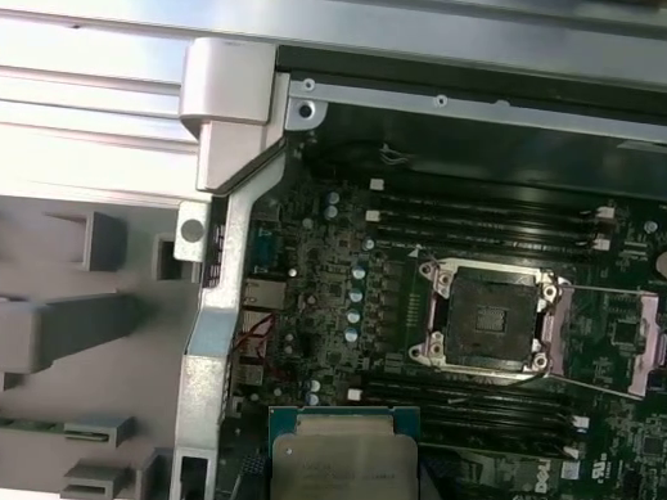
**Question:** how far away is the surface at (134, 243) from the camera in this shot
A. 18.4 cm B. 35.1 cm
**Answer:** B

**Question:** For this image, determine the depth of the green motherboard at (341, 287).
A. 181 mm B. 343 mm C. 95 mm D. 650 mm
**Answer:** B

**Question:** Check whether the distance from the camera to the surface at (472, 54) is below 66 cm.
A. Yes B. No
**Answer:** A

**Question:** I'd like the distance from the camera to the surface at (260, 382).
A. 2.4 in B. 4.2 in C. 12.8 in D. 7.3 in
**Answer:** C

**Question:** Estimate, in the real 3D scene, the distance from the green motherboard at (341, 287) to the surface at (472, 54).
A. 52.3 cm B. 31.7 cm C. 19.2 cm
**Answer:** C

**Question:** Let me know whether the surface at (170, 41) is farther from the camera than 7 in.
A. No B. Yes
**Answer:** B

